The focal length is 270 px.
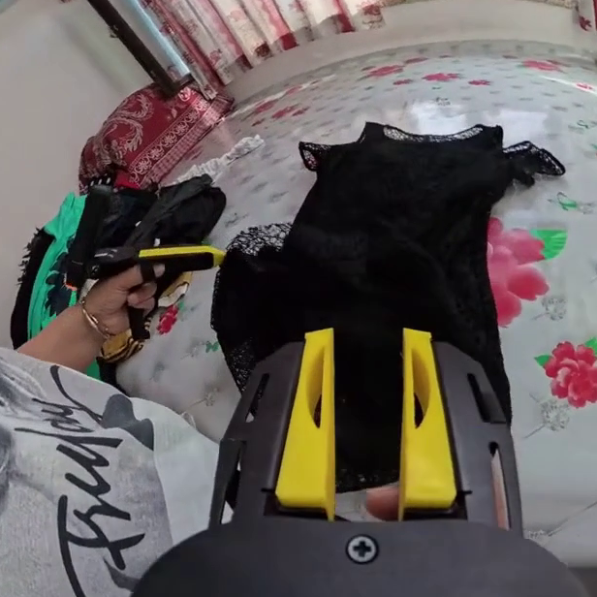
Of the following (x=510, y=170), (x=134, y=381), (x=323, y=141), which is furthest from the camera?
(x=323, y=141)

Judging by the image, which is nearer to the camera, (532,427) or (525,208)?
(532,427)

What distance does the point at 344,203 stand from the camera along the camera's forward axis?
538 mm

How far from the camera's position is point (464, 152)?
1.645ft

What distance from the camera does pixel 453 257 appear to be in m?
0.359

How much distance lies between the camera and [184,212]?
83.6 cm

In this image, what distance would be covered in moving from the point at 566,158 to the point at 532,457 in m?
0.652

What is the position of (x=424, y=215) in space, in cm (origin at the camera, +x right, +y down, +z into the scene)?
(20.2, -14.5, 41.5)

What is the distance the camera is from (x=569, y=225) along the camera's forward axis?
1.015 feet

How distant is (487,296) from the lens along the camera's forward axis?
312 millimetres

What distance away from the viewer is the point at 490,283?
1.096 ft

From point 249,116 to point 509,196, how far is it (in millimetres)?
1767

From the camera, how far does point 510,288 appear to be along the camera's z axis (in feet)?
1.031

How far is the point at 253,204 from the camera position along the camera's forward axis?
0.800m

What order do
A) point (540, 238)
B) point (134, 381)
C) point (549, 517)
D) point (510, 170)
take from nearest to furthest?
point (549, 517), point (540, 238), point (510, 170), point (134, 381)

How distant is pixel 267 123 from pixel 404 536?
1646 millimetres

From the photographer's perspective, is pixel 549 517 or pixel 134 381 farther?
pixel 134 381

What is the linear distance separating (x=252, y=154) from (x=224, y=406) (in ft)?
3.368

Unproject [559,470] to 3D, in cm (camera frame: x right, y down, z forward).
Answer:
(28.3, 18.3, 16.4)

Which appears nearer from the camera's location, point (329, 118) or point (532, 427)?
point (532, 427)

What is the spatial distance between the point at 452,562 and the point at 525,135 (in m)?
0.850

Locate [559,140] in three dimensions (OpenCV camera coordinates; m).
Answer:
(0.619, -0.448, 0.421)

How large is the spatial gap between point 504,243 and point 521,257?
1.53 inches
